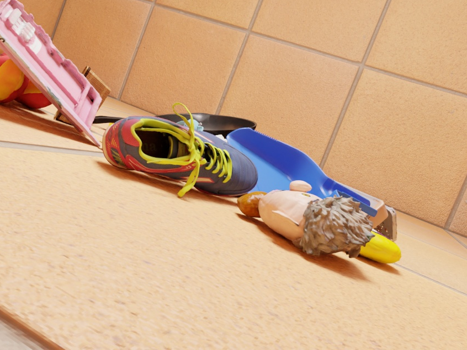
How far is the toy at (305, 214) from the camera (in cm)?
60.3
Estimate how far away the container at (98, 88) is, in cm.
94.6
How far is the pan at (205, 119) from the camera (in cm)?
108.1
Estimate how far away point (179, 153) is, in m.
0.62
